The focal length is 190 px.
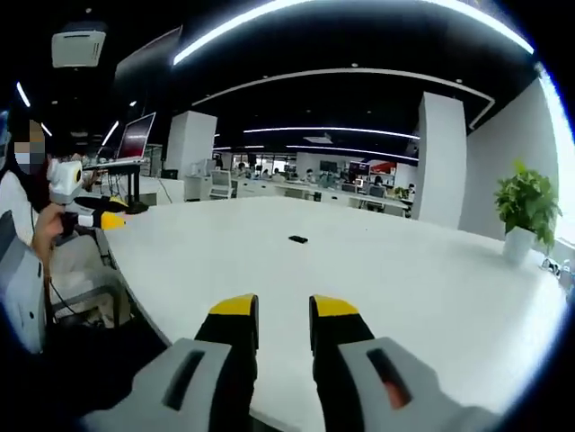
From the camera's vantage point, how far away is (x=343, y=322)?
0.08m

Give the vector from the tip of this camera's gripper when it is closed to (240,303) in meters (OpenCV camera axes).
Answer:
(-0.036, -0.008, -0.035)

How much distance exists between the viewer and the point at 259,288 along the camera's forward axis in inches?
9.24

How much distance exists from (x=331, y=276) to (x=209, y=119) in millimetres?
5705

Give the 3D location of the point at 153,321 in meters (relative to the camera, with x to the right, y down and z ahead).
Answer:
(-0.133, 0.106, 0.133)

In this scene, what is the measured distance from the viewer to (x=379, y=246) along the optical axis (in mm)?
449

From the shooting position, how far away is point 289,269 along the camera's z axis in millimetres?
298

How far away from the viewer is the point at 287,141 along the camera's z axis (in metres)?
5.01

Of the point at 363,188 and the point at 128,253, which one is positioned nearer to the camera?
the point at 128,253

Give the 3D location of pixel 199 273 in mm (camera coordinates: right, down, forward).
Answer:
(-127, 84, 247)

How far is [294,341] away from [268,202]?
0.86 m

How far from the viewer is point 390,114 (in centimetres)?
324.0

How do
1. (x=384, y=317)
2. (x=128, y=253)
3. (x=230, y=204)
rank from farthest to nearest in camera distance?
(x=230, y=204), (x=128, y=253), (x=384, y=317)

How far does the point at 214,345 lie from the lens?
0.06 m

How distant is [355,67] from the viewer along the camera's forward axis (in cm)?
194.2

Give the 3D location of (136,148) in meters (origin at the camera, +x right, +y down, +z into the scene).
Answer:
(-0.744, -0.330, 0.678)

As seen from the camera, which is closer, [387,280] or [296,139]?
[387,280]

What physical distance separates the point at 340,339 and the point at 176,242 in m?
0.37

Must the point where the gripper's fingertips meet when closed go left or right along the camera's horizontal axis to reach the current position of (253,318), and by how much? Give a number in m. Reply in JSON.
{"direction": "left", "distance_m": 0.027}

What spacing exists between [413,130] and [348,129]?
175.5cm

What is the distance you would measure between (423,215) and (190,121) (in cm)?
555.2

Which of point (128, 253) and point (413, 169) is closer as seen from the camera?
point (128, 253)

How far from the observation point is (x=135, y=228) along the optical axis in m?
0.37

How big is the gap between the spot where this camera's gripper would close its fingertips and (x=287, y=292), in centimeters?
11.3

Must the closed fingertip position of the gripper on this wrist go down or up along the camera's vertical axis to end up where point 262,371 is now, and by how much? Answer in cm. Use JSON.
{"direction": "down", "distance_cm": 6.7}

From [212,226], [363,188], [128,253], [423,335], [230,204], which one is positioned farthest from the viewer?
[363,188]

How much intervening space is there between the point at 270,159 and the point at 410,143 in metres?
4.06
